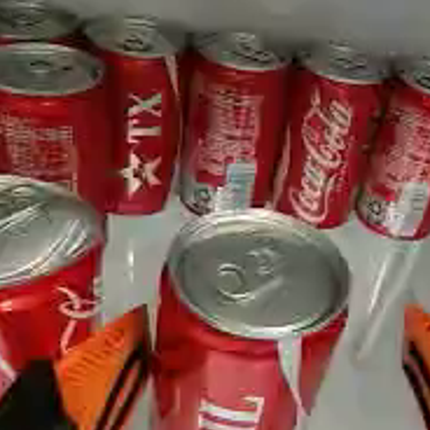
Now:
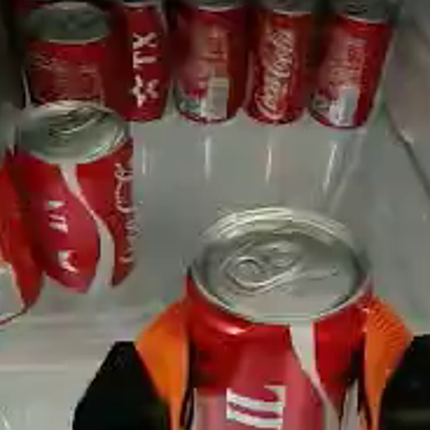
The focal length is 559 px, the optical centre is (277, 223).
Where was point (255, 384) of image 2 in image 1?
moved
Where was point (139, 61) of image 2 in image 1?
[135, 133]
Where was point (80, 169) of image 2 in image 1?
out of view
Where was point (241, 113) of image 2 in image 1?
[268, 210]
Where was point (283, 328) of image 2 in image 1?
moved
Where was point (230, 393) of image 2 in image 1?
moved
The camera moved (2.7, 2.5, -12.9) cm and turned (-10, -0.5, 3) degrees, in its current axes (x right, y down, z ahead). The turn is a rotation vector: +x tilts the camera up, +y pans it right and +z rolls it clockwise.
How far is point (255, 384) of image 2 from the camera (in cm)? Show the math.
Same point in image 1: it moved, so can't triangulate
Depth ~ 14.4 cm
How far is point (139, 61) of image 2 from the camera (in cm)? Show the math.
Same point in image 1: (135, 133)
Lens distortion: small
With the camera's turn undone = (135, 133) rotated by (10, 0.5, -3) degrees = (127, 37)
Parallax in y = 37 - 61 = -24 px
Pixels from centre = 37 - 223 = -186 px
Depth = (focal length * move down - pixels from centre * move ahead) / parallax = (559 * 2.5 - (-186) * (-12.9)) / (-24) = (1397.5 - 2399.4) / (-24) = -1001.9 / (-24) = 41.7 cm
